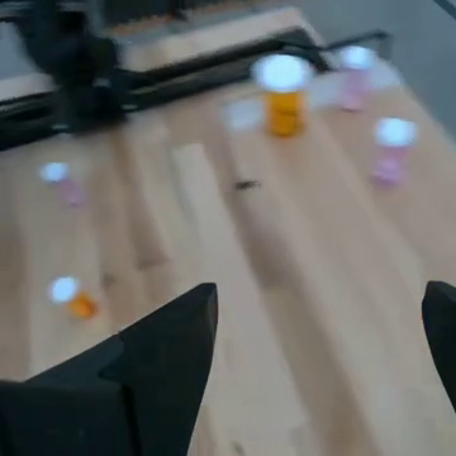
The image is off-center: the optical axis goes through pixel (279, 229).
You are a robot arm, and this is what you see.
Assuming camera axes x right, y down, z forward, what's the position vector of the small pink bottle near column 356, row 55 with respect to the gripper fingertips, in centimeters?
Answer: [5.8, -18.4, 27.7]
